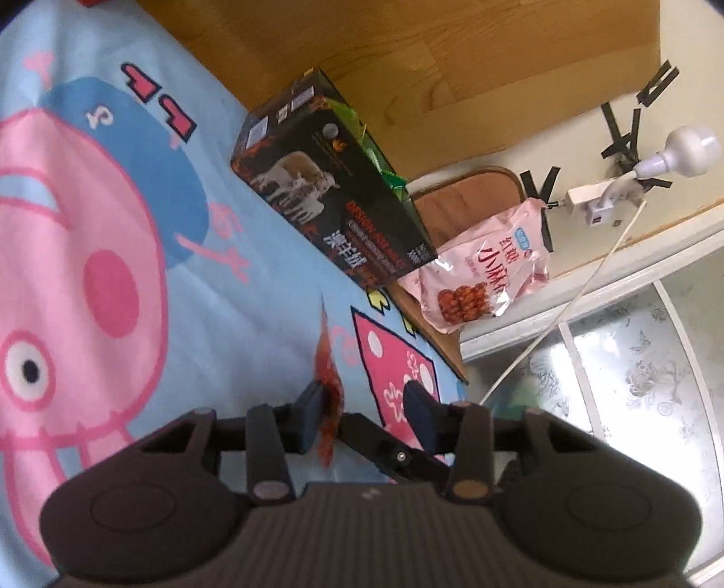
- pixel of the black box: <331, 190>
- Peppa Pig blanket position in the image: <113, 253>
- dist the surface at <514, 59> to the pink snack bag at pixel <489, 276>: 29.4 cm
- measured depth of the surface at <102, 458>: 7.7 cm
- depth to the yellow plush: Yellow plush not visible
